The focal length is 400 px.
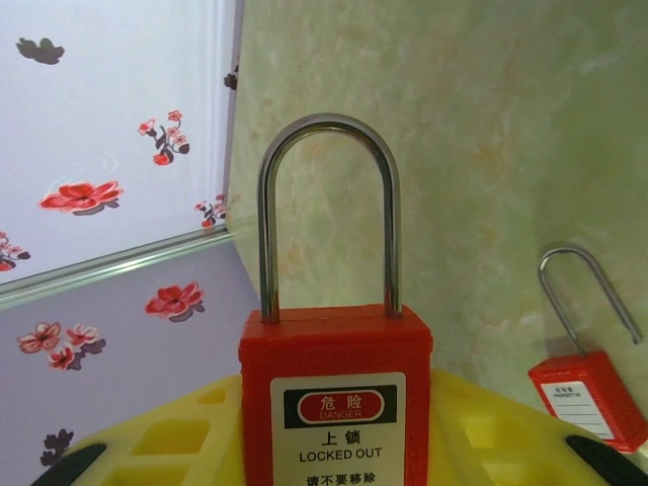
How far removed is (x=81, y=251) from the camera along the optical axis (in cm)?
75.8

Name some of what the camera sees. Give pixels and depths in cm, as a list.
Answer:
- shackle (329,192): 41.4 cm

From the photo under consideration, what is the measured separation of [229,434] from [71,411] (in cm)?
79.6

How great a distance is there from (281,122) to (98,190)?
0.38 meters

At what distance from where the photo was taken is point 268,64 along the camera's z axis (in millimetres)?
450

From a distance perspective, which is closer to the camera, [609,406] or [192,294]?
[609,406]

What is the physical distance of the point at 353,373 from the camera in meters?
0.08

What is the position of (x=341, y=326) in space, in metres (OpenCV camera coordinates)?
(0.003, 0.017, 0.081)

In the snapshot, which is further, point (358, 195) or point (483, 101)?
point (358, 195)

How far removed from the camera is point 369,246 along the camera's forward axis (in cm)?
37.9

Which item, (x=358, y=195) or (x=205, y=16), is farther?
(x=205, y=16)

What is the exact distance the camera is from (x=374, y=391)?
77mm

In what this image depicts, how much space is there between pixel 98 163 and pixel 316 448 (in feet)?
2.15

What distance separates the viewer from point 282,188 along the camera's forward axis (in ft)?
1.70

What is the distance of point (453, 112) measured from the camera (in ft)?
0.81

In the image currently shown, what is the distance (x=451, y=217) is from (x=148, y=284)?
72.7 cm

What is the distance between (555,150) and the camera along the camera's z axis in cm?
20.0

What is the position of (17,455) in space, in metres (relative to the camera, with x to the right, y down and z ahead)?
(-0.502, 0.344, 0.636)
